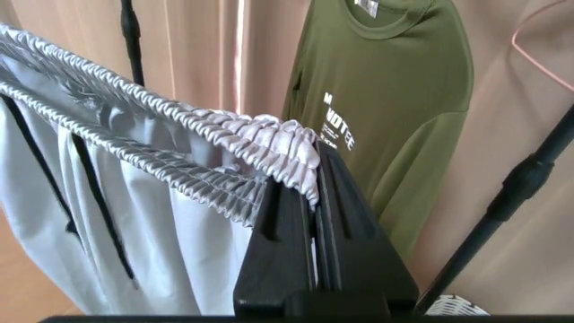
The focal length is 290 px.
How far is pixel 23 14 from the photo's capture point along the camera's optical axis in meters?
1.053

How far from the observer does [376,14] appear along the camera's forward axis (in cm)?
32.7

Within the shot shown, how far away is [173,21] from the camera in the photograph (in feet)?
2.442

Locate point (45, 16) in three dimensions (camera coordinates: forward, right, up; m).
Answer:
(1.005, -0.838, 0.512)

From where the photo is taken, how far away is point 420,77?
0.831 ft

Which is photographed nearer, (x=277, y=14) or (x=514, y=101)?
(x=514, y=101)

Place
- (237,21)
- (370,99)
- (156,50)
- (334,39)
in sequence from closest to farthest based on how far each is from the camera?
(370,99) → (334,39) → (237,21) → (156,50)

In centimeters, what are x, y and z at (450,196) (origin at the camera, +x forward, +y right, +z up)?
(63.0, 35.8, -7.1)

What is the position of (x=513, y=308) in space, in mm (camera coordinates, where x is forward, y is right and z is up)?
(703, 554, -353)

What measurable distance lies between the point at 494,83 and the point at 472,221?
302 mm

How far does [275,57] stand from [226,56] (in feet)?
0.394

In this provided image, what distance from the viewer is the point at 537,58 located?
44.6 centimetres

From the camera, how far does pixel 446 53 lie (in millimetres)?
223

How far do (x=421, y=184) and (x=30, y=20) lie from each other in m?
1.445

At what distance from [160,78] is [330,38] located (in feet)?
2.038

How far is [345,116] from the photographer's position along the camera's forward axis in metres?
0.400

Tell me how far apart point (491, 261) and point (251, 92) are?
2.285ft

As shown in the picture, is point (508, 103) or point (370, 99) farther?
point (508, 103)

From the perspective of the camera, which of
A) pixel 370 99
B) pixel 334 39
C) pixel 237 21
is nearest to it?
pixel 370 99

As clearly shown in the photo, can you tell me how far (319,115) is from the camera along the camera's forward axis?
0.499 m

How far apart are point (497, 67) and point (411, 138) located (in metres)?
0.347

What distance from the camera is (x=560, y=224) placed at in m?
0.558

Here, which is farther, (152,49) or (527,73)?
(152,49)
